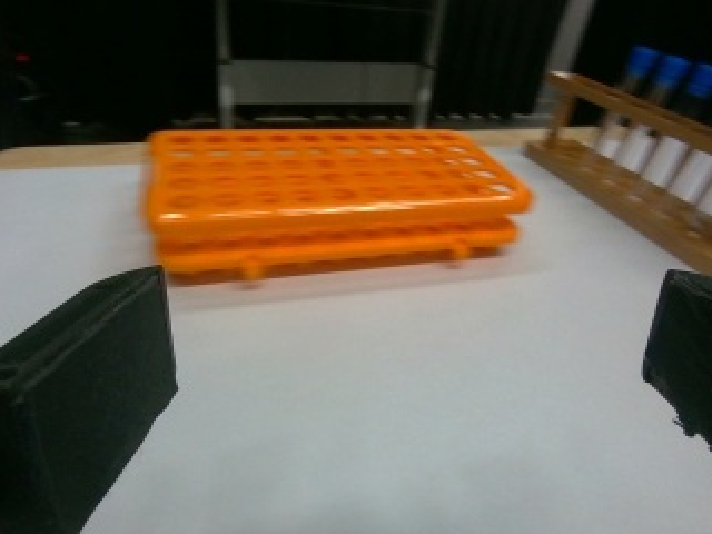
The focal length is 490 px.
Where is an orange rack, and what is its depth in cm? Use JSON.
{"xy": [270, 196], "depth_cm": 28.3}
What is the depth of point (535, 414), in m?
0.232
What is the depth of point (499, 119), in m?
2.670
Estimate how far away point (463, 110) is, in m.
2.564
